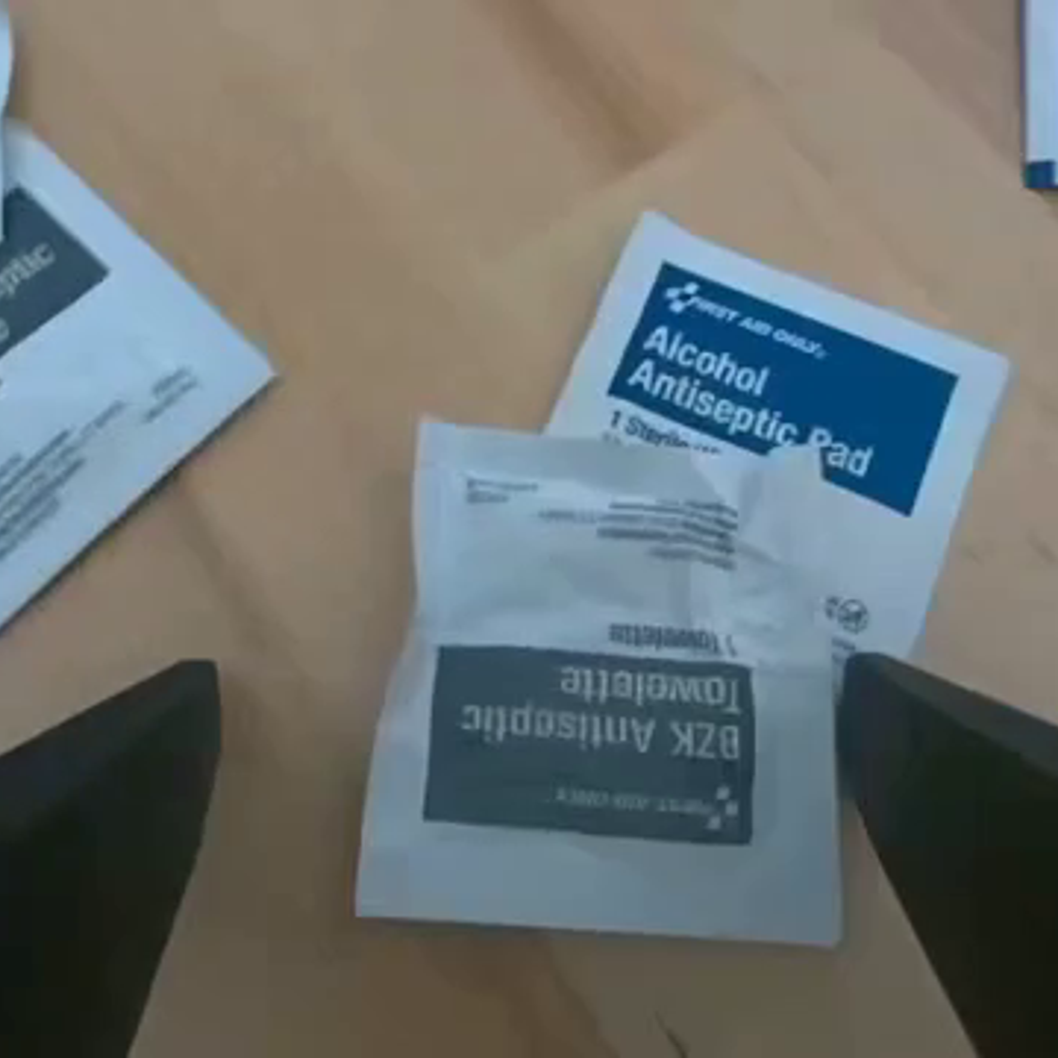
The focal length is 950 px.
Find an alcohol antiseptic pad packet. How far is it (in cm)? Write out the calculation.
Location: (809, 365)
Opposite edges: (578, 355), (958, 512)
Apparent size = sqrt((958 - 578)**2 + (512 - 355)**2) = 411 px
True size ~ 5.0 cm
Distance = focal length * true size / apparent size = 950 * 5.0 / 411 = 11.6 cm
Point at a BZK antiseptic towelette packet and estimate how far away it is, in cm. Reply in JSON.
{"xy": [595, 697], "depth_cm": 11.0}
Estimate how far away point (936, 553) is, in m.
0.11
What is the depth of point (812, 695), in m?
0.11
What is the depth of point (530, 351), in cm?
12.2
